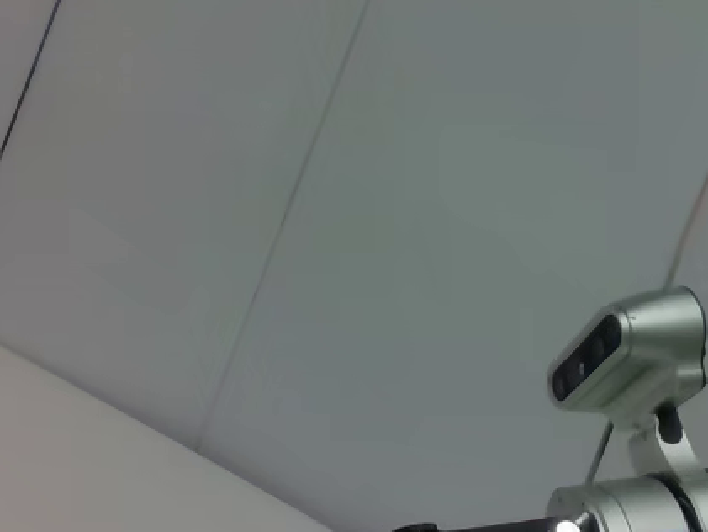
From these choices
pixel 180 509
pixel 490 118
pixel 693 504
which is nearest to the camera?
pixel 693 504

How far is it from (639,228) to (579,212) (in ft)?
0.184

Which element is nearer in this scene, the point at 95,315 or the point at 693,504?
the point at 693,504

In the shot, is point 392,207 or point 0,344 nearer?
point 392,207

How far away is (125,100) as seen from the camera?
1171mm

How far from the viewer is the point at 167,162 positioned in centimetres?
113.5

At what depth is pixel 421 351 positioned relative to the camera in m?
0.965

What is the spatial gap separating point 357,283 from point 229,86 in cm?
27.3

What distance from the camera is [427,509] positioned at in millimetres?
935

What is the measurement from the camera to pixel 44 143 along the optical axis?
3.968 feet

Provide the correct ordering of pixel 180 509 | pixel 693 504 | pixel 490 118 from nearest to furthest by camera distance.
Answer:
pixel 693 504 → pixel 180 509 → pixel 490 118

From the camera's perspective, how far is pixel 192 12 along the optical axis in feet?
3.772

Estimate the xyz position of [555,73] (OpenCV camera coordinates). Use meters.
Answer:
(0.187, -0.179, 0.953)

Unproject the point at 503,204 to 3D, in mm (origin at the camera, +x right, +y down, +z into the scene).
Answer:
(140, -57, 954)

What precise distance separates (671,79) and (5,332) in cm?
77.5

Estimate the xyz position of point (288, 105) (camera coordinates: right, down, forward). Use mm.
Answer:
(-69, -168, 1079)

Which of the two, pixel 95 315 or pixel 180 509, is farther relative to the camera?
pixel 95 315

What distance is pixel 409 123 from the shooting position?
1.012 metres

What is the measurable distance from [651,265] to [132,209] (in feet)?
1.872

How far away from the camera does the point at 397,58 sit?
103.0 cm

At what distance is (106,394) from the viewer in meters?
1.119

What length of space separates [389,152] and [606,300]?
26.5 cm

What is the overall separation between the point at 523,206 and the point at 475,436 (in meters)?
0.217
